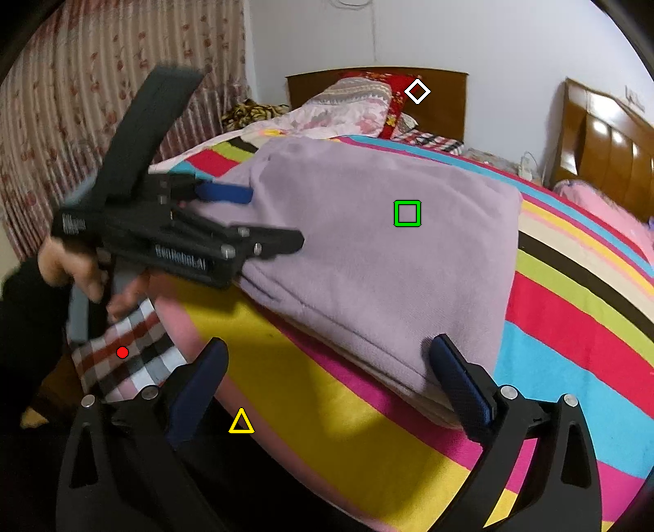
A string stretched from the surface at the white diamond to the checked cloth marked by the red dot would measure 174.4 cm.
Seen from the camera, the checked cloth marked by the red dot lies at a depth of 34.1 cm.
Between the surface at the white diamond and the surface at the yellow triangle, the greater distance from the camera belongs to the surface at the white diamond.
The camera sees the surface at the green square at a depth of 17.0 cm.
